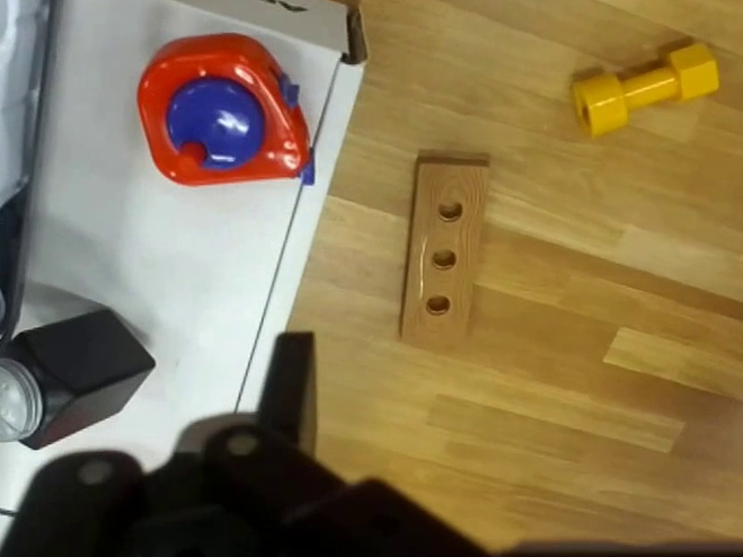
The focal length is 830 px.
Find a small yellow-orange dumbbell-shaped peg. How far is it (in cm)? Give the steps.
Location: (688, 79)
Endpoints: (577, 111), (716, 67)
Size in the image = √((716 − 577)² + (111 − 67)²) = 146 px
Real size ≈ 7.2 cm
Depth = focal length × real size ÷ size in the image = 830 × 7.2 ÷ 146 = 40.9 cm
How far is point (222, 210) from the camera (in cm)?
34.8
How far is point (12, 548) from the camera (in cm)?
9.3
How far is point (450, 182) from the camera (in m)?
0.46
